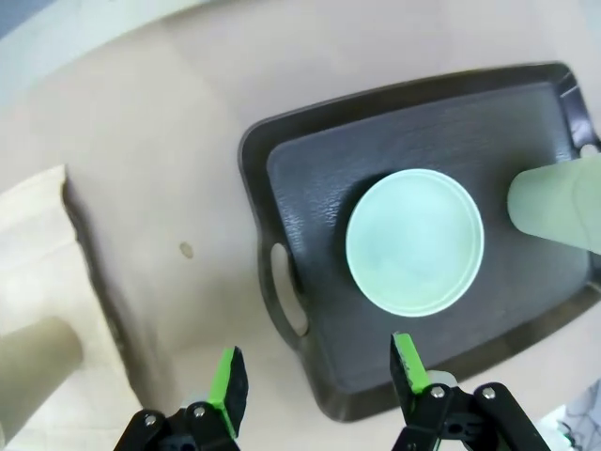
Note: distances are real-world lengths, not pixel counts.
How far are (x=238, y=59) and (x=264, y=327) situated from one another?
24.7 cm

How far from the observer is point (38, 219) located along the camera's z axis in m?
0.254

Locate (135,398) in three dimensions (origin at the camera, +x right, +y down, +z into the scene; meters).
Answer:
(-0.161, 0.166, 0.288)

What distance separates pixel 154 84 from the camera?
0.890 feet

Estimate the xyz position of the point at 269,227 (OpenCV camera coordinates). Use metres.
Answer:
(-0.023, -0.004, 0.292)

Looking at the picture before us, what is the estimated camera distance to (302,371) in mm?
317

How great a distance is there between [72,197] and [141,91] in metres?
0.117

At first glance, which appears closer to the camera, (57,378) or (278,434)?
(57,378)

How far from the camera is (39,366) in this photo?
208 mm

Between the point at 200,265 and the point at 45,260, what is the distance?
152 mm

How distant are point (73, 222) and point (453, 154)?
0.355m

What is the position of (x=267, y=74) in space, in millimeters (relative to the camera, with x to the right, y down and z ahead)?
(-26, -143, 286)

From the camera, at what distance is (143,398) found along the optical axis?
29.8 cm

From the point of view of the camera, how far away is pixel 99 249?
0.915ft

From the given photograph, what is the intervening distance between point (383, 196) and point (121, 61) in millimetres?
270

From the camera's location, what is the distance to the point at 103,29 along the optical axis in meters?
0.255

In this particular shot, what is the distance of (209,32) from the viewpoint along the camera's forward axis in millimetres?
273

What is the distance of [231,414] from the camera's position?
0.107 metres

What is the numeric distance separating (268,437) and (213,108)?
13.28 inches
